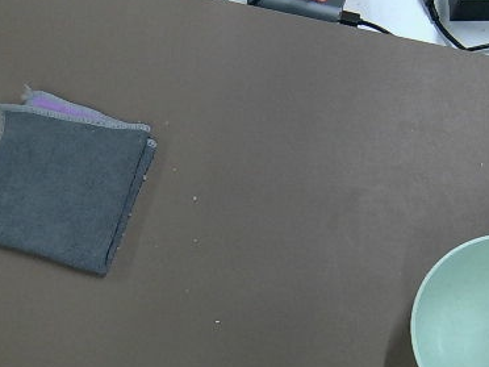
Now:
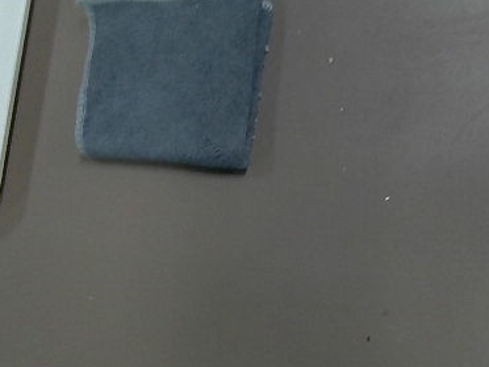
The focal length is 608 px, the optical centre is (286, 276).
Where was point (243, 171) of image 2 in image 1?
[103, 275]
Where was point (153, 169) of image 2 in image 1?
[25, 257]
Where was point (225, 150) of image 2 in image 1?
[89, 255]
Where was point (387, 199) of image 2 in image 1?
[217, 322]
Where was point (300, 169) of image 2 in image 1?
[151, 282]
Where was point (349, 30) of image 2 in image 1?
[214, 177]
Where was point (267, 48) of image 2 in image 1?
[145, 177]
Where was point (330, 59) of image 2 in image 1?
[194, 197]
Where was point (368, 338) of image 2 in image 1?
out of view
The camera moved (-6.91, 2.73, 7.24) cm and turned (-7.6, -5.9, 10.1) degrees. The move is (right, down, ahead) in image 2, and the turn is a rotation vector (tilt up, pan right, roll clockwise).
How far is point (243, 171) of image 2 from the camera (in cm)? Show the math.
Same point in image 1: (103, 275)
Lens distortion: small
Without the rotation = (103, 275) rotated by (7.6, 5.9, -10.1) degrees = (164, 221)
Disparity in x = 164 - 243 = -79 px
Pixels from centre = 164 - 286 = -122 px
Depth = (focal length · move right - pixels from centre · move ahead) / disparity = (608 · (-6.91) - (-122) · 7.24) / (-79) = (-4201.28 - (-883.28)) / (-79) = -3318 / (-79) = 42.0 cm
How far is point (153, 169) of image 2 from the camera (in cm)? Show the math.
Same point in image 1: (25, 257)
Lens distortion: small
Without the rotation = (25, 257) rotated by (7.6, 5.9, -10.1) degrees = (88, 218)
Disparity in x = 88 - 153 = -65 px
Pixels from centre = 88 - 286 = -198 px
Depth = (focal length · move right - pixels from centre · move ahead) / disparity = (608 · (-6.91) - (-198) · 7.24) / (-65) = (-4201.28 - (-1433.52)) / (-65) = -2767.76 / (-65) = 42.6 cm
